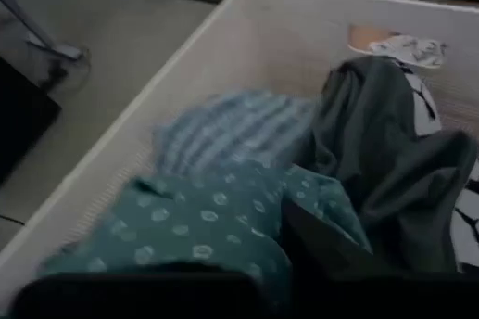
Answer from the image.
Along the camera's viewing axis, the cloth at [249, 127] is 9.5 in out.
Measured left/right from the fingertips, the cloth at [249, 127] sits 0.2 in left.
